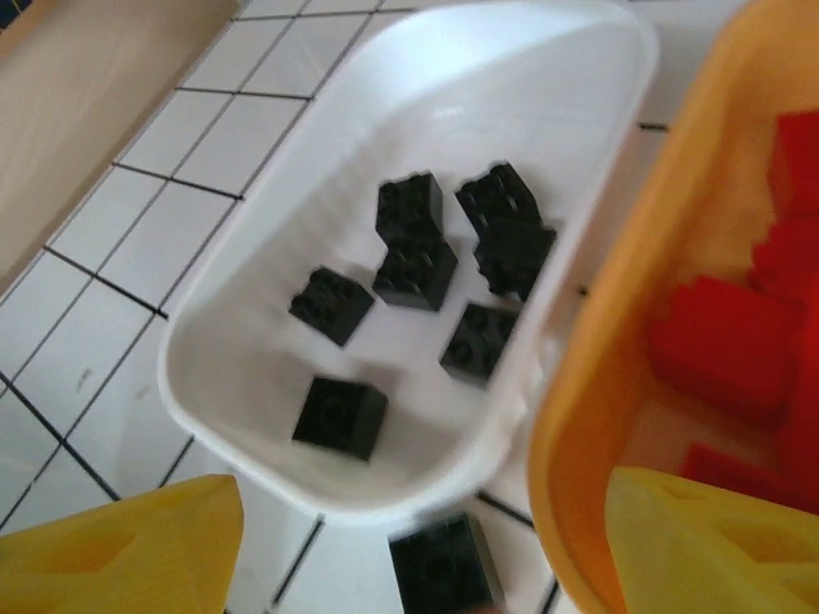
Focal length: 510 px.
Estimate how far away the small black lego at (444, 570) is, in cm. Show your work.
Actual span ≈ 3.4 cm
Edges: (397, 582), (490, 559)
Span in the image = √((490 - 397)² + (582 - 559)²) = 96 px
Depth = focal length × actual span / span in the image = 510 × 3.4 / 96 = 18.1 cm
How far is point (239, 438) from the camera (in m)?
0.200
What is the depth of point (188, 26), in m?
0.570
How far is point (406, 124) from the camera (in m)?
0.312
